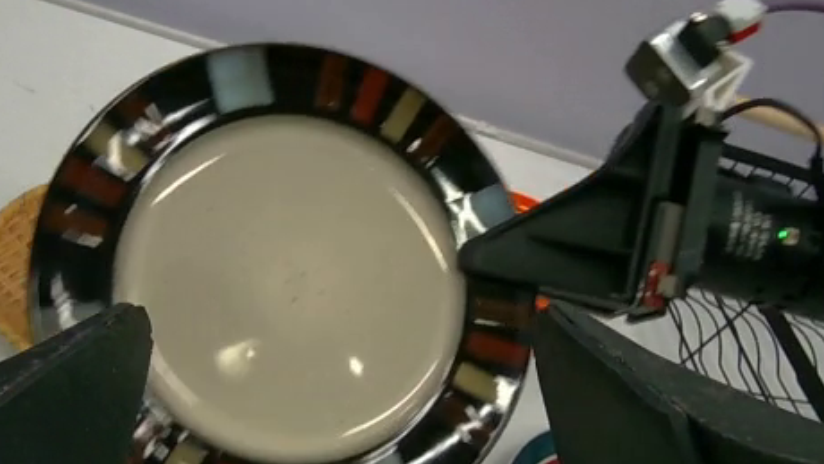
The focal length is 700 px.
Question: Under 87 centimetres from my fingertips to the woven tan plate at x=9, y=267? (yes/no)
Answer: Yes

